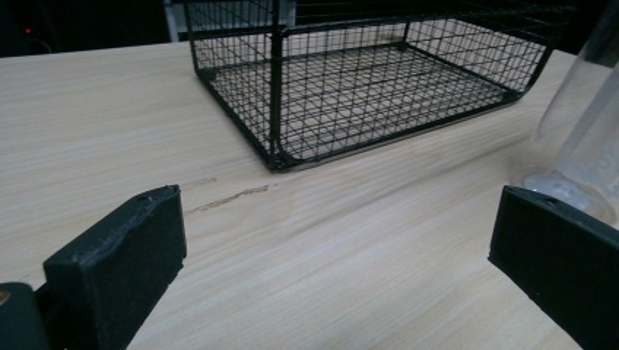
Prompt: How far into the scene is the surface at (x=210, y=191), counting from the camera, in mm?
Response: approx. 222 mm

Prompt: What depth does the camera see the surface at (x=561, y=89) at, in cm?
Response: approx. 21.1 cm

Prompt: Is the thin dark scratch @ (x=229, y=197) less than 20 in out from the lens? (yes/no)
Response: yes

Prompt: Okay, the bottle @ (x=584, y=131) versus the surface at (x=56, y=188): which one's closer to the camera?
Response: the bottle @ (x=584, y=131)

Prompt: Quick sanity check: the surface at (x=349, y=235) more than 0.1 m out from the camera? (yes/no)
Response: yes

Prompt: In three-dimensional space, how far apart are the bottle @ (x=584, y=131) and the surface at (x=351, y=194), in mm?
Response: approx. 145 mm

